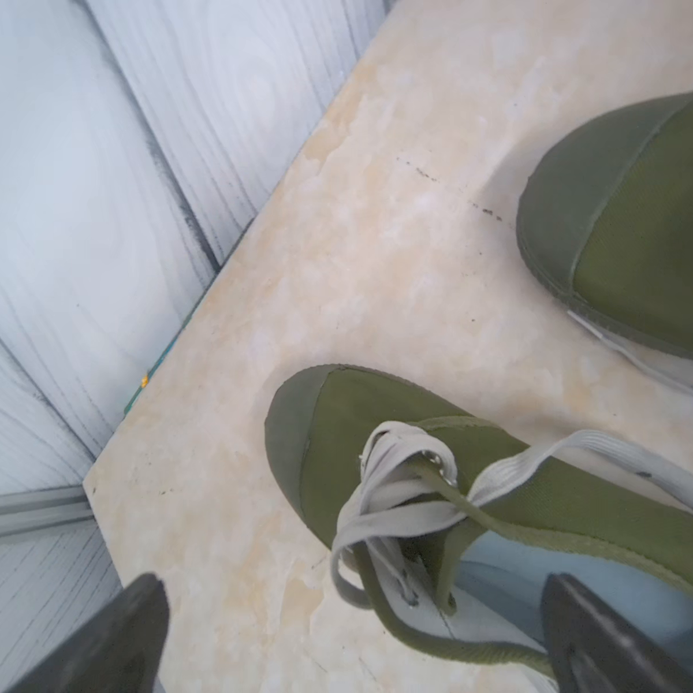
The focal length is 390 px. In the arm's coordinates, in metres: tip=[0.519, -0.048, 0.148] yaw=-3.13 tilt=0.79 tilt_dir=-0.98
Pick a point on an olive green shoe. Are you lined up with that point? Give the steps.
Olive green shoe: at (448, 511)
Going straight down, the gripper lands at: (401, 540)
Offset right in the image ≈ 0.015 m
Offset up in the image ≈ 0.010 m
Image right, in the arm's axes = (cos(yaw), sin(yaw)) = (cos(-3.13), sin(-3.13)) = (-1.000, -0.012)
Image up, in the arm's axes = (-sin(yaw), cos(yaw)) = (0.012, -1.000)
Move = offset right × image right + offset up × image up = 0.015 × (-1.000, -0.012) + 0.010 × (0.012, -1.000) = (-0.015, -0.010) m
Target = tip + move = (0.519, -0.048) + (-0.015, -0.010) = (0.504, -0.058) m
Length of the move = √((-0.015)² + (-0.010)²) = 0.018 m
Lined up (within 0.02 m)? 0.018 < 0.02, so yes
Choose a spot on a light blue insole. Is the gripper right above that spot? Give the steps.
Light blue insole: at (637, 595)
Going straight down, the gripper lands at: (401, 540)
Offset right in the image ≈ 0.070 m
Offset up in the image ≈ -0.022 m
Image right, in the arm's axes = (cos(yaw), sin(yaw)) = (cos(-3.13), sin(-3.13)) = (-1.000, -0.012)
Image up, in the arm's axes = (-sin(yaw), cos(yaw)) = (0.012, -1.000)
Move = offset right × image right + offset up × image up = 0.070 × (-1.000, -0.012) + (-0.022) × (0.012, -1.000) = (-0.070, 0.021) m
Target = tip + move = (0.519, -0.048) + (-0.070, 0.021) = (0.449, -0.027) m
Length of the move = √((-0.070)² + 0.021²) = 0.073 m
Lined up (within 0.02 m)? 0.073 ≥ 0.02, so no
